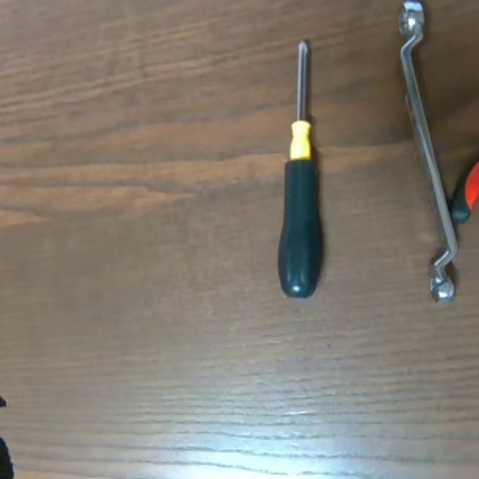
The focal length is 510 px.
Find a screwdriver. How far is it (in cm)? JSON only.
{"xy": [302, 219], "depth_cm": 27.8}
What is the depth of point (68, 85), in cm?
33.9
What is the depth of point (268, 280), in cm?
29.5
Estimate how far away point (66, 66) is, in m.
0.340
